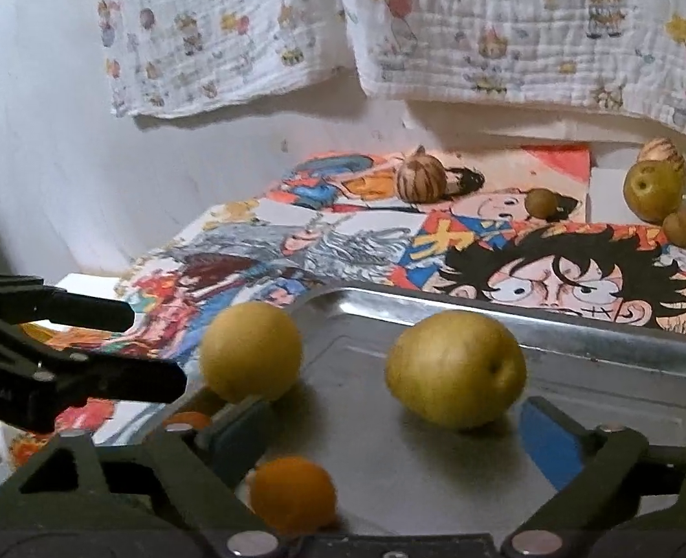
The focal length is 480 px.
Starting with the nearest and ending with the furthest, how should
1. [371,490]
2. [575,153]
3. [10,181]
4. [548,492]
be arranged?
1. [548,492]
2. [371,490]
3. [575,153]
4. [10,181]

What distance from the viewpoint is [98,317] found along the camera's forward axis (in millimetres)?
263

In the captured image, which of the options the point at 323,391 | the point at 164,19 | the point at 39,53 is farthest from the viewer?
the point at 39,53

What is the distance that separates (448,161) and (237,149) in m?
0.34

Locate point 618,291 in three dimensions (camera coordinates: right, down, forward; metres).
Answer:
(0.179, 0.008, 0.280)

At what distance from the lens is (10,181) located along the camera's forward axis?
1.21 m

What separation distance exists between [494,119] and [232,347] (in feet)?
1.27

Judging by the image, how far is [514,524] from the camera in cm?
16.7

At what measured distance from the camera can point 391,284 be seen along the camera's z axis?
1.159 feet

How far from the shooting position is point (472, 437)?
0.700ft

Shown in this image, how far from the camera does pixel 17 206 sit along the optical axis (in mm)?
1255

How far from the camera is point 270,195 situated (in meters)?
0.55

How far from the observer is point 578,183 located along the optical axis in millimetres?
444

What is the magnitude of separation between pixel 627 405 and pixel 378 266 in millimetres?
223

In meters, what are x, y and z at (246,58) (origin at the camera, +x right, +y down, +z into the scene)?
(-0.137, -0.299, 0.606)

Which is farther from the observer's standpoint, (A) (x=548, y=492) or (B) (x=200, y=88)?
(B) (x=200, y=88)

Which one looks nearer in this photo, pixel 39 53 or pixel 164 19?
pixel 164 19

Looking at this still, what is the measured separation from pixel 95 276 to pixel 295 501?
1.21m

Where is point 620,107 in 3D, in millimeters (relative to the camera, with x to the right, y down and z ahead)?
(272, -174, 403)

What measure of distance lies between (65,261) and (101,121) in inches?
22.70

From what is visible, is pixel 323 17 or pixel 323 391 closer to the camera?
pixel 323 391

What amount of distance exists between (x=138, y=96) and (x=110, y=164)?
0.22 metres

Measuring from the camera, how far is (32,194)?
1165 mm
